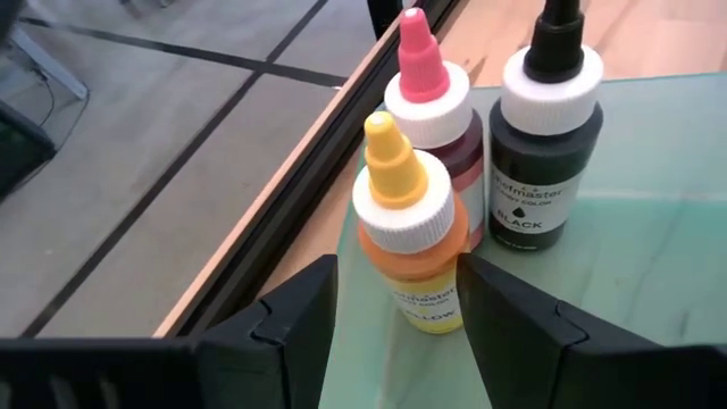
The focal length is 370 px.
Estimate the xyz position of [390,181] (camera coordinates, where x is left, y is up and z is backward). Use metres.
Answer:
(-0.006, 0.006, -0.086)

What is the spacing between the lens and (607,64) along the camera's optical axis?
0.713 ft

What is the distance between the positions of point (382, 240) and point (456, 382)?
0.092 m

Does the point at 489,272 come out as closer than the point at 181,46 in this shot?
Yes

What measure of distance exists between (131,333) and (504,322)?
4.789ft

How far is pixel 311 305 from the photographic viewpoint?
75 mm

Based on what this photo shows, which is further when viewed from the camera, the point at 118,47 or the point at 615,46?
the point at 118,47

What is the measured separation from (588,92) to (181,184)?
1658 millimetres

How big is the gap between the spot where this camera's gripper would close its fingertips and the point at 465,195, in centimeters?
4.1

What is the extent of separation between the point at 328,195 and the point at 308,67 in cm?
161.9

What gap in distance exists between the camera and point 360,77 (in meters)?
0.248

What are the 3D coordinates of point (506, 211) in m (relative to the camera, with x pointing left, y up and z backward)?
(-0.055, -0.002, -0.145)

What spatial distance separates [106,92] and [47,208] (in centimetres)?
80.1

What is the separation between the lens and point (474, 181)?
0.427ft

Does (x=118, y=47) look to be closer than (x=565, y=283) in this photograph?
No

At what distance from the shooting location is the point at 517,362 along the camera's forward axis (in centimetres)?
7.2

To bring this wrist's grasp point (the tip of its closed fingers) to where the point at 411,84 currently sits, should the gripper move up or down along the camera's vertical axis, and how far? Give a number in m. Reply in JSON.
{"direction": "up", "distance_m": 0.055}

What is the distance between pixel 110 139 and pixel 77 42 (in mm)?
1384

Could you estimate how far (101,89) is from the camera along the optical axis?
2.192m

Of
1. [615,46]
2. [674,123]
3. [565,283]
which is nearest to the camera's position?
[565,283]

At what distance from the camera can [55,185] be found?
1.812m

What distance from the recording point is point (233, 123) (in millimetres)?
1639

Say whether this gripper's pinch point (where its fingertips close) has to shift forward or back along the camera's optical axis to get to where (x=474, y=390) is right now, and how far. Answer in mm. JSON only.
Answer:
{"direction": "forward", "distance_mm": 39}

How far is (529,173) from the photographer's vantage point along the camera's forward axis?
0.119 m

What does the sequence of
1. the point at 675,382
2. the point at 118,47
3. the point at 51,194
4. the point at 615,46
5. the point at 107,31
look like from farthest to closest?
the point at 107,31, the point at 118,47, the point at 51,194, the point at 615,46, the point at 675,382

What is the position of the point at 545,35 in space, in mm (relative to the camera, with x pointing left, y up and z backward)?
(-46, 44, -94)

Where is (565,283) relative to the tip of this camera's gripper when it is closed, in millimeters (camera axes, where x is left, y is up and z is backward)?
(-77, -14, -50)
